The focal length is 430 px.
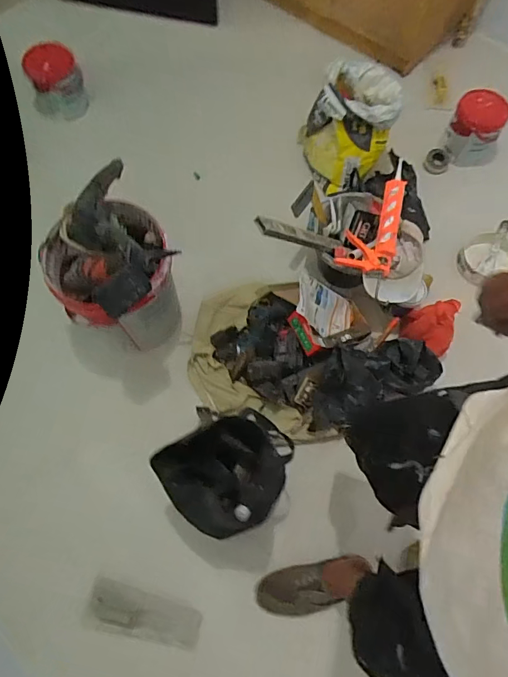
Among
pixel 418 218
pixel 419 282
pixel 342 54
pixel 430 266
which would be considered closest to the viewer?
pixel 419 282

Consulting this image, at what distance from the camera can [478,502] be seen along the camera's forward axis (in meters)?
0.28

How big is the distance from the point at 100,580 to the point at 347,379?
2.859 ft

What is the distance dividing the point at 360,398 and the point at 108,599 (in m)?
0.86

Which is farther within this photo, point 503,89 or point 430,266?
point 503,89

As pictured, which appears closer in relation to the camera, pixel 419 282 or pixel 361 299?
pixel 419 282

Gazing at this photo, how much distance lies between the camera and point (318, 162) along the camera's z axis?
1541 mm

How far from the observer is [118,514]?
1287mm

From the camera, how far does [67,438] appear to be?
4.305 ft

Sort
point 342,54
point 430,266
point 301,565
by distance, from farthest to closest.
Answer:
point 342,54
point 430,266
point 301,565

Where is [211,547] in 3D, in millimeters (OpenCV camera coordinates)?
(-114, 560, 1145)

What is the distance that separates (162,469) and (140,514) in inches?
19.56

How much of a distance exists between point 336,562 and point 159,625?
19.41 inches

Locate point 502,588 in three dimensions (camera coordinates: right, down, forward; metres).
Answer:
(0.140, 0.141, 0.241)

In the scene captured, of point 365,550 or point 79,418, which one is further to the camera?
point 79,418

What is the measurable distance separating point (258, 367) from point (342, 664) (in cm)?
80.7

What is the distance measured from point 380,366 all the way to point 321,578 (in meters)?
0.58

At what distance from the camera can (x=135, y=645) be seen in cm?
112.6

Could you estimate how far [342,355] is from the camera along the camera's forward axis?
1.22 meters

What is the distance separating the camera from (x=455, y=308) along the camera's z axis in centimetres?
121.9

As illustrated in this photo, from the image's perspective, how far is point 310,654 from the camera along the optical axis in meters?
1.14

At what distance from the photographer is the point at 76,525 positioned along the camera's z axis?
126.0 cm

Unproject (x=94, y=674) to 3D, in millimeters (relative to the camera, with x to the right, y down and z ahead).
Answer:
(-403, 853, 1083)
